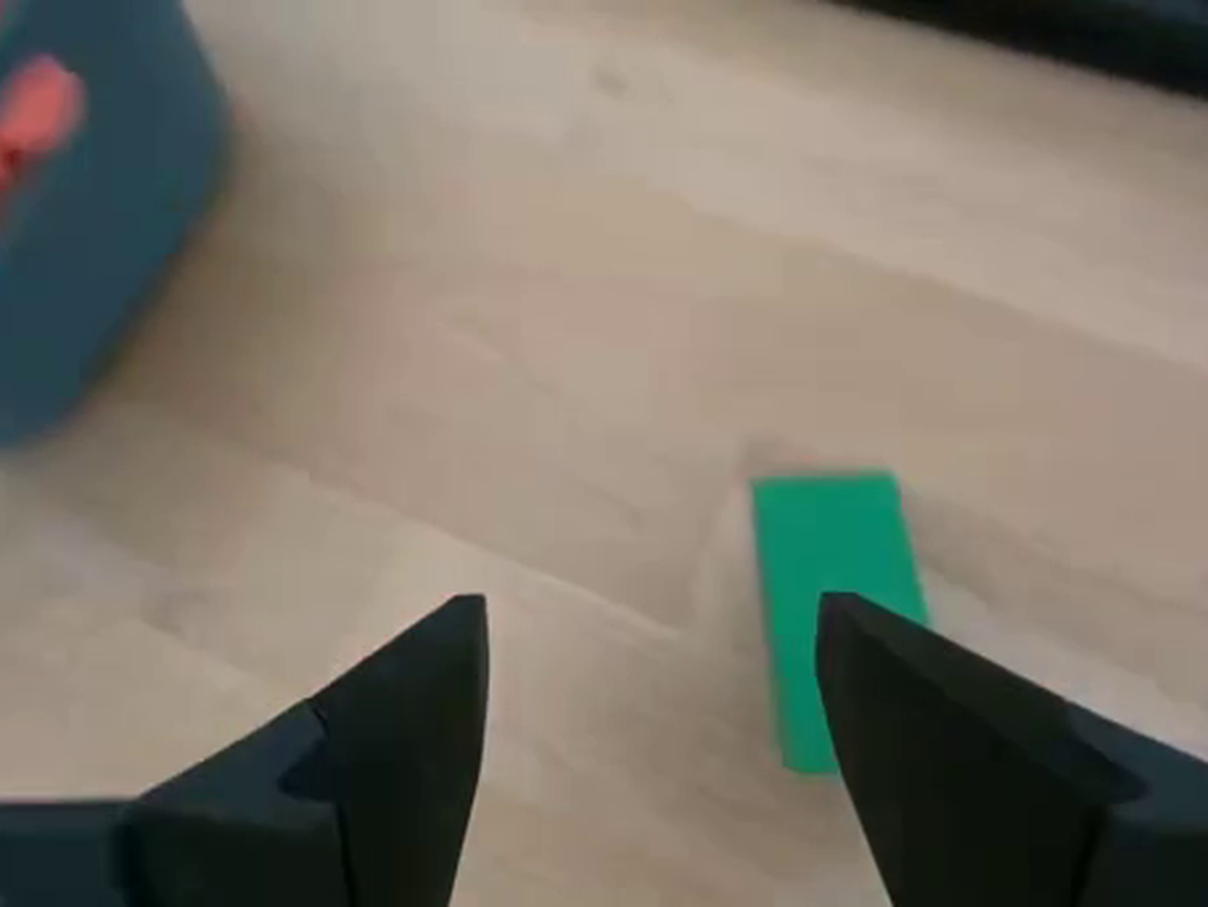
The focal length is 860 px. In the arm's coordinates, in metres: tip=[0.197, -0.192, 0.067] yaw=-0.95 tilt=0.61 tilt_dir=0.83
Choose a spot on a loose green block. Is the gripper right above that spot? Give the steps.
Loose green block: at (831, 543)
Going straight down, the gripper lands at: (664, 650)
Gap right in the image ≈ 0.034 m
Gap up in the image ≈ 0.021 m
Image right, in the arm's axes = (cos(yaw), sin(yaw)) = (cos(-0.95), sin(-0.95)) = (0.582, -0.813)
Image up, in the arm's axes = (-sin(yaw), cos(yaw)) = (0.813, 0.582)
Move = gap right × image right + gap up × image up = 0.034 × (0.582, -0.813) + 0.021 × (0.813, 0.582) = (0.037, -0.015) m
Goal = tip + move = (0.197, -0.192) + (0.037, -0.015) = (0.234, -0.207) m
Distance to move = √(0.037² + (-0.015)²) = 0.040 m
Lined up (within 0.02 m)? 0.040 ≥ 0.02, so no
